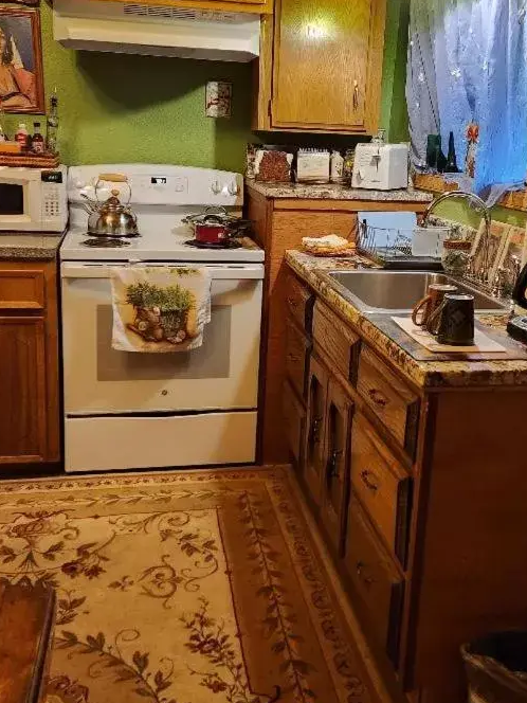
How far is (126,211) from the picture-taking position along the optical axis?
306cm

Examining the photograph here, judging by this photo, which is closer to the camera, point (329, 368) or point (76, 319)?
point (329, 368)

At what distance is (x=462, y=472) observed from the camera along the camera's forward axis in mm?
1575

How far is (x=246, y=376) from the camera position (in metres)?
3.00

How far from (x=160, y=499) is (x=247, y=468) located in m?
0.41

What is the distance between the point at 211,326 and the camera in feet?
9.49

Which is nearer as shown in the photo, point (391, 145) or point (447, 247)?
point (447, 247)

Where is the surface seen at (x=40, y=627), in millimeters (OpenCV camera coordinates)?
(-387, 479, 1363)

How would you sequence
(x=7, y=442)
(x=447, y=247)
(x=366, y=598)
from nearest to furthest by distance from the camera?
1. (x=366, y=598)
2. (x=447, y=247)
3. (x=7, y=442)

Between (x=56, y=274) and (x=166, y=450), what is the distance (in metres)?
0.81

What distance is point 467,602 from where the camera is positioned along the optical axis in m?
1.67

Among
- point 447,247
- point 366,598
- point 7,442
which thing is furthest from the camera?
point 7,442

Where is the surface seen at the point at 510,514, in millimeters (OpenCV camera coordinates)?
(537, 352, 1620)

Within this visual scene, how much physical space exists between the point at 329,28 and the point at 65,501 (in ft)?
6.97

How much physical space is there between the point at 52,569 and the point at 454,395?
4.92ft

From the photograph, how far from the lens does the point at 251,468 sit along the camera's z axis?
312cm

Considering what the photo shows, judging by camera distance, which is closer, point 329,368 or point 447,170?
point 329,368

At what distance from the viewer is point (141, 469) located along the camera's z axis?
305cm

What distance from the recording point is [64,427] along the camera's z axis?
2939mm

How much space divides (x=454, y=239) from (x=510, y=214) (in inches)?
8.0

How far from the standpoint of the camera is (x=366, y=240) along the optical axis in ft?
8.88

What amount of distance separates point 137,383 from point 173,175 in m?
0.96

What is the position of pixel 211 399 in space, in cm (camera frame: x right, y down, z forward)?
(-20, 19, 300)
